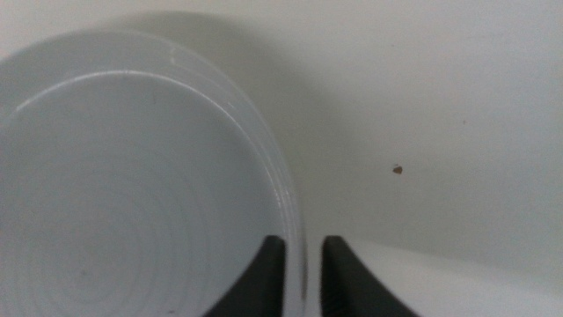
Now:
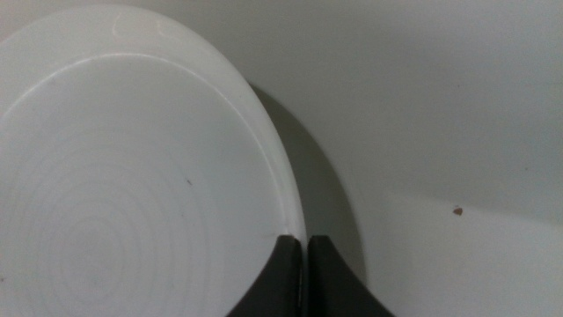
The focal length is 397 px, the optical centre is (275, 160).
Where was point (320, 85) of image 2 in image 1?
[259, 54]
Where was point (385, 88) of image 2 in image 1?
[323, 53]
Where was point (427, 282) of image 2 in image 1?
[371, 244]
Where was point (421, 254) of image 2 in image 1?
[363, 216]
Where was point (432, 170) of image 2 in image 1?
[371, 130]
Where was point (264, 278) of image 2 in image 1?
on the gripper
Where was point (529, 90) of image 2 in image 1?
[462, 46]
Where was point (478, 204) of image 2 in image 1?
[417, 161]
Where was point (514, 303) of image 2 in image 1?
[459, 259]
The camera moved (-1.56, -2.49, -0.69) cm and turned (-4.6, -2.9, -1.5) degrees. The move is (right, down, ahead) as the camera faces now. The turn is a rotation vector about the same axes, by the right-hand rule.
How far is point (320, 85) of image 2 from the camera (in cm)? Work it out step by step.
Same point in image 1: (259, 54)
Lens distortion: small
Corrected for the turn = (259, 54) rotated by (4.6, 2.9, 1.5) degrees = (282, 19)
Shift in y = 19 - 85 = -66 px
Pixels from centre = 19 - 160 = -141 px
Depth = (focal length * move down - pixels from centre * move ahead) / shift = (397 * (-2.49) - (-141) * (-0.69)) / (-66) = (-988.53 - 97.29) / (-66) = -1085.82 / (-66) = 16.5 cm
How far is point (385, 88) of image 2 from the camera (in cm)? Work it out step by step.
Same point in image 1: (323, 53)
Lens distortion: small
Corrected for the turn = (323, 53) rotated by (4.6, 2.9, 1.5) degrees = (348, 19)
Shift in y = 19 - 88 = -69 px
Pixels from centre = 19 - 160 = -141 px
Depth = (focal length * move down - pixels from centre * move ahead) / shift = (397 * (-2.49) - (-141) * (-0.69)) / (-69) = (-988.53 - 97.29) / (-69) = -1085.82 / (-69) = 15.7 cm
